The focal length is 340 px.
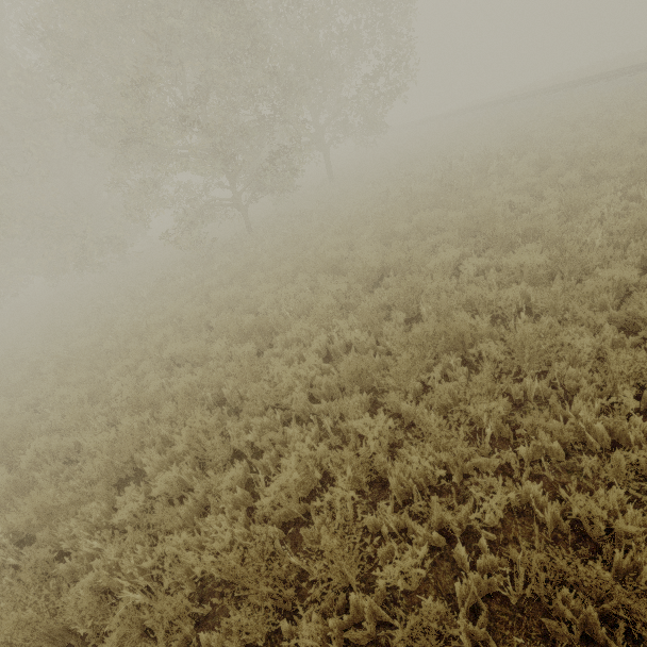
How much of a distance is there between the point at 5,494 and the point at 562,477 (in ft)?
26.0

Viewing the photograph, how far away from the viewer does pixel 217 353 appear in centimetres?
763

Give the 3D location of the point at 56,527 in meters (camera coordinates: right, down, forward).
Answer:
(-3.59, 2.75, 4.52)

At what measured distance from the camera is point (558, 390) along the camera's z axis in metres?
4.29

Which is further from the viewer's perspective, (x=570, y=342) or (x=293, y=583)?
(x=570, y=342)

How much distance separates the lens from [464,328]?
4.85m

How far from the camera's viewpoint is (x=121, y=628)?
3181mm

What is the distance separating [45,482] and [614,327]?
29.3ft

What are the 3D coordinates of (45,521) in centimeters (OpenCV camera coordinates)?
(-397, 283, 477)

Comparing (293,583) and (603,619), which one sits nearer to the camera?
(603,619)

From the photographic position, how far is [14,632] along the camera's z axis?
335 centimetres

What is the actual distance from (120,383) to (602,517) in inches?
324

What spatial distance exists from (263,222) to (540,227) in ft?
42.6

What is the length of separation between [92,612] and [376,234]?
973 cm

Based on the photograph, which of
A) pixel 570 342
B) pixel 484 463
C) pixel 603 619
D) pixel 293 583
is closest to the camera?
pixel 603 619

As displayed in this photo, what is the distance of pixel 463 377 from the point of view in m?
4.18

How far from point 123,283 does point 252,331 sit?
12.0m

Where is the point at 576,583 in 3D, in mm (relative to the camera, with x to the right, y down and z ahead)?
(2014, 2074, 2735)

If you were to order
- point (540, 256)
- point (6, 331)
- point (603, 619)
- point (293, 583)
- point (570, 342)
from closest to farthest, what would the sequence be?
point (603, 619) → point (293, 583) → point (570, 342) → point (540, 256) → point (6, 331)

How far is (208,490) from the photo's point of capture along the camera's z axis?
4.60 m

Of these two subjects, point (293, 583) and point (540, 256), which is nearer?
point (293, 583)

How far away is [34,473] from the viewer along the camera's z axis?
5685 mm
